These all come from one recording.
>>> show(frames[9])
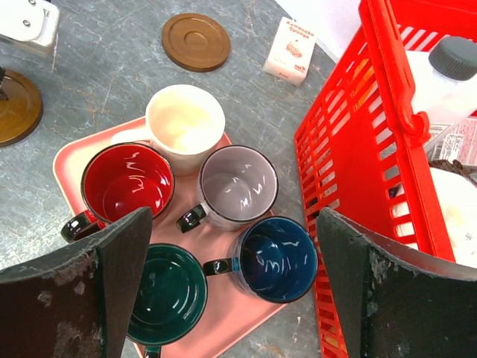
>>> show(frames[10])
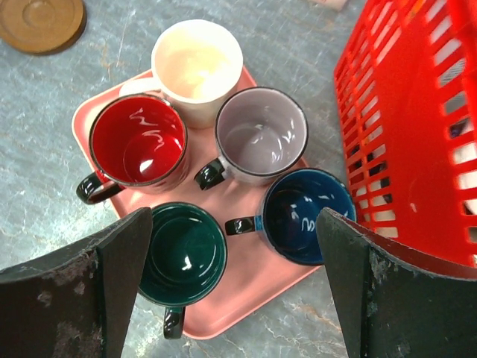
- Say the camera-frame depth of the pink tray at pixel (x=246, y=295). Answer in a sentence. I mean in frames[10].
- The range from the camera to the pink tray at pixel (x=246, y=295) is 327 millimetres.
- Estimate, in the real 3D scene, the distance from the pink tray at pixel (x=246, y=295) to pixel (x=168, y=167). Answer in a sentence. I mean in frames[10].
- Going straight from the pink tray at pixel (x=246, y=295) to pixel (x=168, y=167) covers 170 millimetres.
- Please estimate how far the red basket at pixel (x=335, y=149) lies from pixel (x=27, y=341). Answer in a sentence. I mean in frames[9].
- In the real scene, the red basket at pixel (x=335, y=149) and pixel (x=27, y=341) are separated by 309 millimetres, point to point.
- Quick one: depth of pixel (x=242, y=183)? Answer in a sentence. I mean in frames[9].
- The image puts pixel (x=242, y=183) at a depth of 397 millimetres.
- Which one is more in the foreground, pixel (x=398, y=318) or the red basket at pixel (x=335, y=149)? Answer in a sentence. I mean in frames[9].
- Pixel (x=398, y=318) and the red basket at pixel (x=335, y=149) differ in depth, and the closer of them is pixel (x=398, y=318).
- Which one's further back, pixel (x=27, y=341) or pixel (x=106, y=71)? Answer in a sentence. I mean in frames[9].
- From the camera's viewpoint, the farther of pixel (x=27, y=341) and pixel (x=106, y=71) is pixel (x=106, y=71).
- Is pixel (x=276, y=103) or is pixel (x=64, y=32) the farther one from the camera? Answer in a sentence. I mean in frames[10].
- Of the pair pixel (x=276, y=103) and pixel (x=64, y=32), the one farther out is pixel (x=64, y=32).
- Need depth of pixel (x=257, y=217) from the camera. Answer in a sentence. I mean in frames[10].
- Measured from the camera, pixel (x=257, y=217) is 269 millimetres away.
